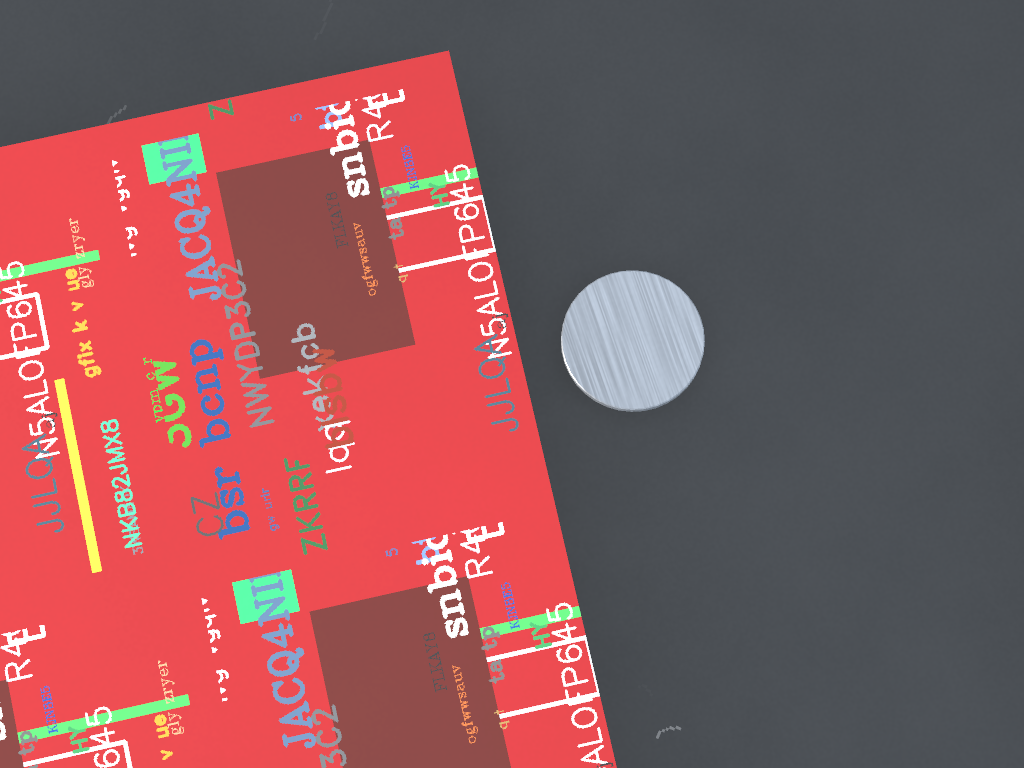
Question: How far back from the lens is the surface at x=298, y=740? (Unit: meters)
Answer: ~0.482 m

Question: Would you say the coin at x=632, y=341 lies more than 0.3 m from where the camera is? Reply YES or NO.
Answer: YES

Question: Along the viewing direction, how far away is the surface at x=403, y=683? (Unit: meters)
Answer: ~0.484 m

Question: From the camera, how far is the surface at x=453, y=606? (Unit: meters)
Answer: ~0.487 m

